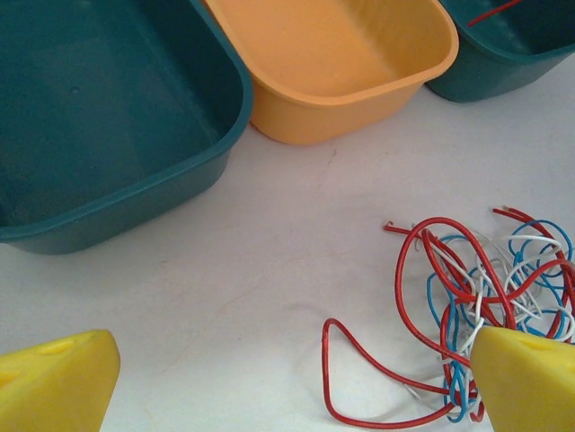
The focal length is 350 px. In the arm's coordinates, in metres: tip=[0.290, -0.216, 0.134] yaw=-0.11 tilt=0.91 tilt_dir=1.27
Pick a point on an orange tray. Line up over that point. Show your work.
Orange tray: at (342, 54)
Going straight down, the gripper lands at: (245, 364)
Error right in the picture ≈ 0.072 m
Error up in the picture ≈ 0.245 m
Picture right, in the arm's axes = (cos(yaw), sin(yaw)) = (cos(-0.11), sin(-0.11)) = (0.994, -0.110)
Picture up, in the arm's axes = (-sin(yaw), cos(yaw)) = (0.110, 0.994)
Move = error right · picture right + error up · picture up = 0.072 · (0.994, -0.110) + 0.245 · (0.110, 0.994) = (0.099, 0.236) m
Goal = tip + move = (0.290, -0.216) + (0.099, 0.236) = (0.389, 0.020) m
Length of the move = √(0.099² + 0.236²) = 0.256 m
Lined up already (within 0.02 m)? 0.256 ≥ 0.02, so no
